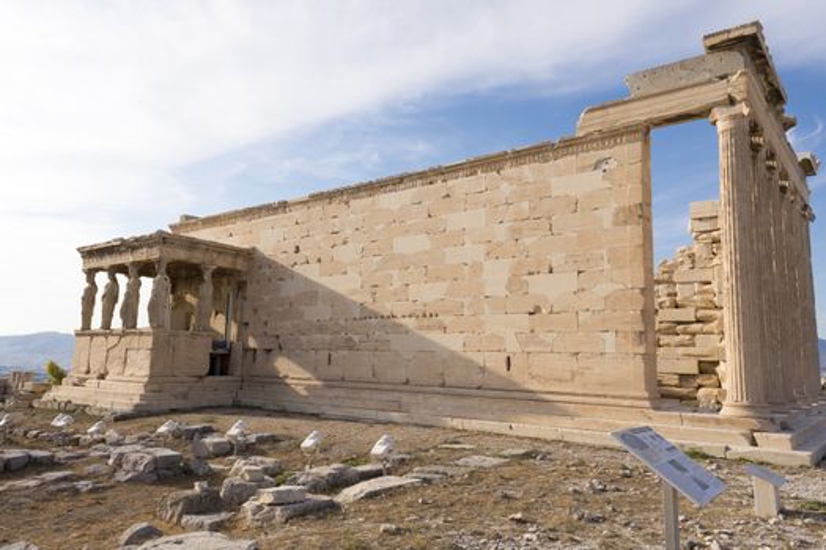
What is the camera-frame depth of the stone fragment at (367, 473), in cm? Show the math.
Edge pixels: (356, 474), (383, 467)
Physical size across the view ≈ 33.4 cm
Size in the image = √((383 - 356)² + (474 - 467)²) = 28 px
Focal length ≈ 610 px
Depth = focal length · physical size / size in the image = 610 · 33.4 / 28 = 727.6 cm
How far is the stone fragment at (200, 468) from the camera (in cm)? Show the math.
Edge pixels: (183, 464), (213, 470)
Physical size across the view ≈ 38.6 cm
Size in the image = √((213 - 183)² + (470 - 464)²) = 31 px
Depth = focal length · physical size / size in the image = 610 · 38.6 / 31 = 759.5 cm
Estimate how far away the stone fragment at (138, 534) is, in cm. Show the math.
Edge pixels: (119, 546), (160, 530)
Physical size across the view ≈ 36.6 cm
Size in the image = √((160 - 119)² + (546 - 530)²) = 44 px
Depth = focal length · physical size / size in the image = 610 · 36.6 / 44 = 507.4 cm
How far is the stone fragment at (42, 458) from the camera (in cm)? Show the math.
Edge pixels: (29, 457), (55, 458)
Physical size across the view ≈ 34.9 cm
Size in the image = √((55 - 29)² + (458 - 457)²) = 26 px
Depth = focal length · physical size / size in the image = 610 · 34.9 / 26 = 818.8 cm
